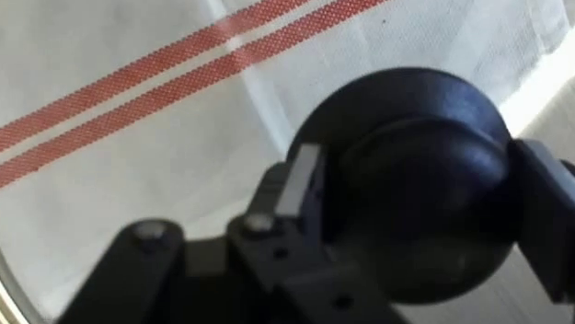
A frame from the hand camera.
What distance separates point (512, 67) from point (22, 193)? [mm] 228 mm
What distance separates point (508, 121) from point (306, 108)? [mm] 90 mm
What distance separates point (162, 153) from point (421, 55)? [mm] 123 mm
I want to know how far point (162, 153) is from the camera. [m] 0.305 m
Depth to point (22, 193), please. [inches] 12.3 in
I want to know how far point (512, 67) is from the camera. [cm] 29.0 cm
